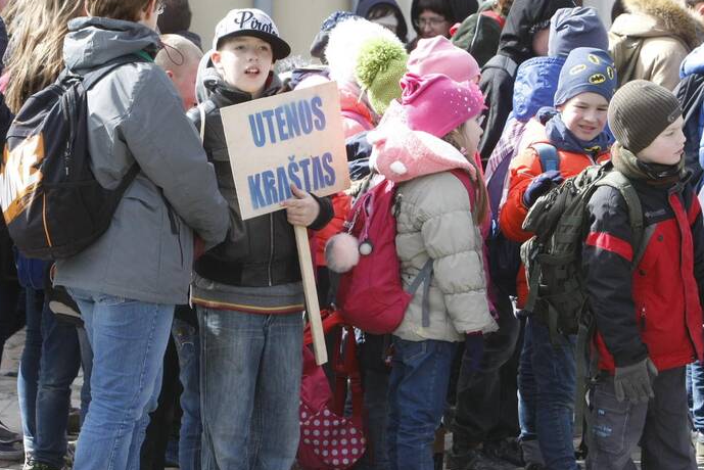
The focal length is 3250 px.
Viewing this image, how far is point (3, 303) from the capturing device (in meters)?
11.7

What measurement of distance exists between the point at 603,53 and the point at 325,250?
1.37 metres

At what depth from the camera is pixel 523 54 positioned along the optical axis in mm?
12550

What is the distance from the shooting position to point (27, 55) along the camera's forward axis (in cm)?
1035

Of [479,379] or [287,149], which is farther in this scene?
[479,379]

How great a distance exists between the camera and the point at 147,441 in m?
10.3

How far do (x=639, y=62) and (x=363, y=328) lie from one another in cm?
348

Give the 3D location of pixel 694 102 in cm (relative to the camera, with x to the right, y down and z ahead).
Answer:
(132, -51, 1258)

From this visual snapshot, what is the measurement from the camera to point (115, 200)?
8.84 m

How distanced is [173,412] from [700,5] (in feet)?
13.5

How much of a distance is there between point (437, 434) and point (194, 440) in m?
0.77

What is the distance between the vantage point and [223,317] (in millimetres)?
9583

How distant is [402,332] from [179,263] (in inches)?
44.8

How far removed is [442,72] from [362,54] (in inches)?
24.3

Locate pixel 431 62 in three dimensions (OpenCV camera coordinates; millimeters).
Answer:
(250, -540, 10198)

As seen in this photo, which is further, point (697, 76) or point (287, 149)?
point (697, 76)

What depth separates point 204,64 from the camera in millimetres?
9887

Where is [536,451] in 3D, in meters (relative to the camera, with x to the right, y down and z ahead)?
(0.64, 0.75, 11.26)

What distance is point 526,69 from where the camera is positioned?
11354mm

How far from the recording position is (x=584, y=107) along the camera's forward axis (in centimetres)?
1055
